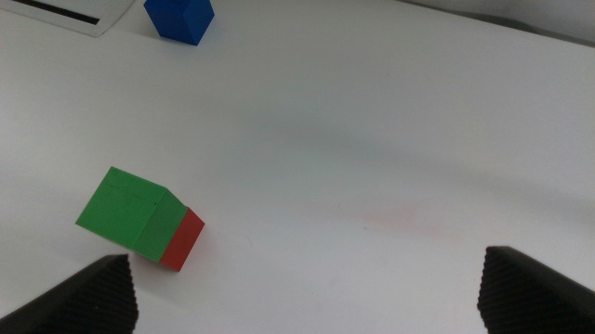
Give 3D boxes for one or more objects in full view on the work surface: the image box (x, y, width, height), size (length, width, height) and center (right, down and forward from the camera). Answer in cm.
1. red block: [160, 208, 45, 64], [4.9, 0.6, 4.6], [-10.1, 6.9, 37.6] cm

